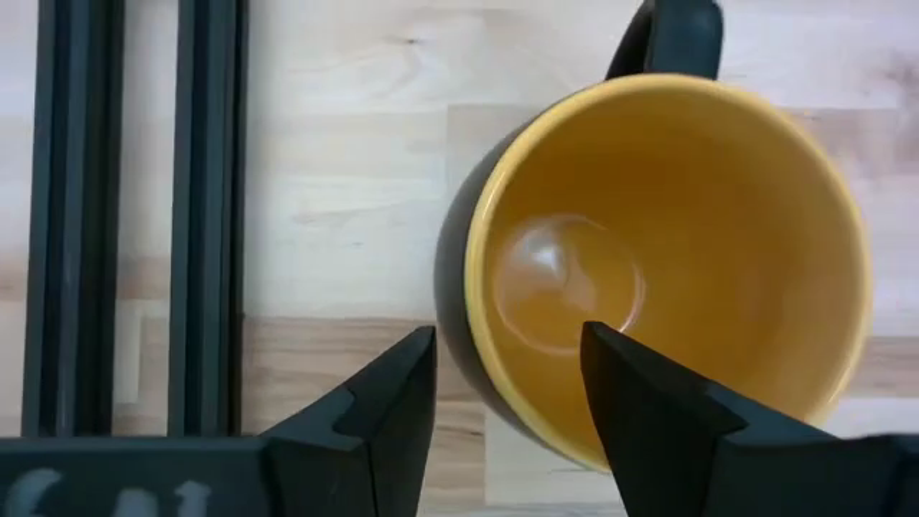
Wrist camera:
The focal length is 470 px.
required lateral move for the yellow-lined mug at x=652, y=216: Right
lateral and vertical fingertip move to the black frame bar at x=81, y=23: Left: 0.173 m, up: 0.084 m
wrist cam up-down from the tool axis to the yellow-lined mug at x=652, y=216: Up: 0.018 m
